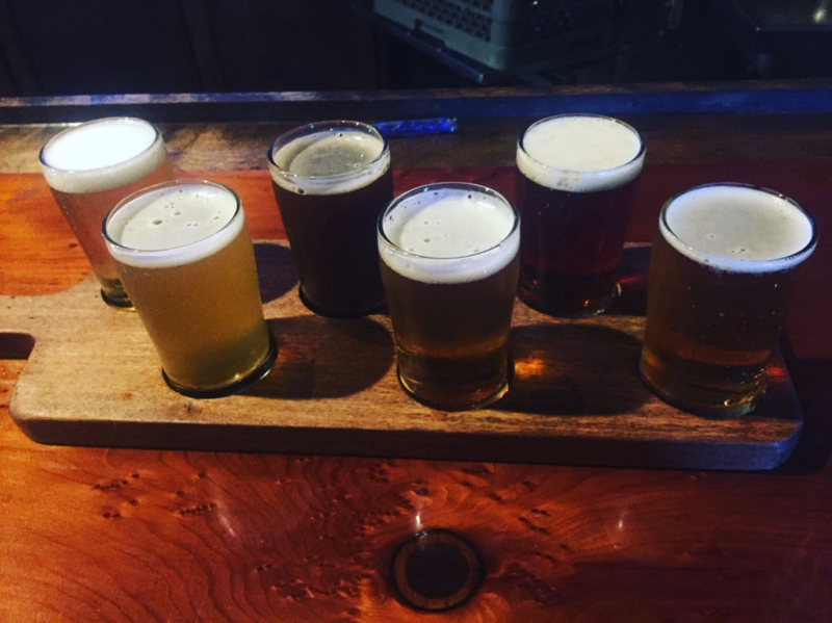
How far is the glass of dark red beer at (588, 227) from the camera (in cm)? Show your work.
Edges: (580, 114), (580, 315)
Physical span ≈ 10.5 cm
Apparent span = 315 − 114 = 201 px
Focal length ≈ 700 px
Depth = focal length × physical span / apparent span = 700 × 10.5 / 201 = 36.6 cm
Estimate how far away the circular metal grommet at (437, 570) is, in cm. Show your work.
Edges: (390, 568), (483, 568)
Physical span ≈ 3.8 cm
Apparent span = 483 − 390 = 93 px
Depth = focal length × physical span / apparent span = 700 × 3.8 / 93 = 28.6 cm
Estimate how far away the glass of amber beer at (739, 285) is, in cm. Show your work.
Edges: (754, 185), (674, 405)
Physical span ≈ 9.9 cm
Apparent span = √((754 − 674)² + (405 − 185)²) = 234 px
Depth = focal length × physical span / apparent span = 700 × 9.9 / 234 = 29.6 cm
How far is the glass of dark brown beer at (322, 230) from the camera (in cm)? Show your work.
Edges: (326, 121), (342, 317)
Physical span ≈ 10.3 cm
Apparent span = √((342 − 326)² + (317 − 121)²) = 197 px
Depth = focal length × physical span / apparent span = 700 × 10.3 / 197 = 36.6 cm
